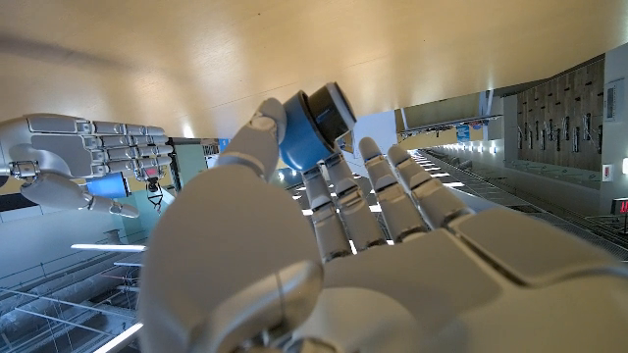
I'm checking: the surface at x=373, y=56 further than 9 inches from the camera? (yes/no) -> Yes.
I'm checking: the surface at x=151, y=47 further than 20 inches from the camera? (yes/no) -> No.
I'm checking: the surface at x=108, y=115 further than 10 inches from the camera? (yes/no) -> Yes.
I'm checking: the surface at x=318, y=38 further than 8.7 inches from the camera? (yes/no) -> Yes.
